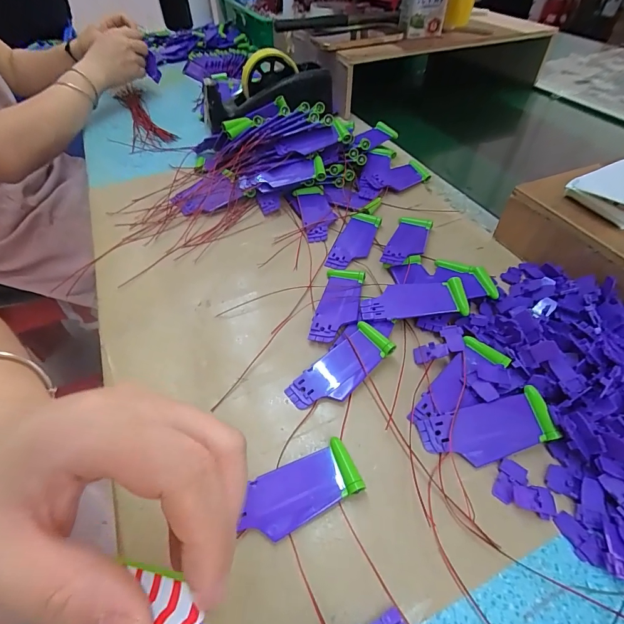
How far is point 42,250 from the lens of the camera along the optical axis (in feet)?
2.19

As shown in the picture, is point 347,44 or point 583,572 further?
point 347,44

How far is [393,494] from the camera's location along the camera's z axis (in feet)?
0.76

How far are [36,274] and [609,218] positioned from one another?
832 millimetres

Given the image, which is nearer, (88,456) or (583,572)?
(88,456)

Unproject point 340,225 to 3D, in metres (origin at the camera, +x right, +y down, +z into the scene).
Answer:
(0.033, -0.100, 0.417)

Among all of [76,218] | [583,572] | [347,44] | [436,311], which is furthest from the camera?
[76,218]

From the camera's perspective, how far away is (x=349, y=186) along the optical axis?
18.27 inches

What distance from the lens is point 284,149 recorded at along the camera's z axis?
1.441 ft

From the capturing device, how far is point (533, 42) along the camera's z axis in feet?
2.10

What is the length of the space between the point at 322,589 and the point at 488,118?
85.5 centimetres

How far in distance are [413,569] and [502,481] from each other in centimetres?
7.9

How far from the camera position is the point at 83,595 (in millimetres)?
104

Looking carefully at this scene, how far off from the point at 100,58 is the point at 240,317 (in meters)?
0.59

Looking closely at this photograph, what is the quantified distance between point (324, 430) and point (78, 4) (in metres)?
2.67

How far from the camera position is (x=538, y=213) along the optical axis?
1.119 ft

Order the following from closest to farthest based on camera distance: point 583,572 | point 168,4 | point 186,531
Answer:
point 186,531 → point 583,572 → point 168,4

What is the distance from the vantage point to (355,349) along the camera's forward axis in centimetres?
29.2

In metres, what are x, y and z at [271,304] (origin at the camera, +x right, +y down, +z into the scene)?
(-0.038, -0.007, 0.339)

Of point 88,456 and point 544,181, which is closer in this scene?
point 88,456

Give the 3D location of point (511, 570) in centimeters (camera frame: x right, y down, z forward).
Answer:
(11.3, 14.6, 20.4)

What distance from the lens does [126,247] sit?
0.40 meters

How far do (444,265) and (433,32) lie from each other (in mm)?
520
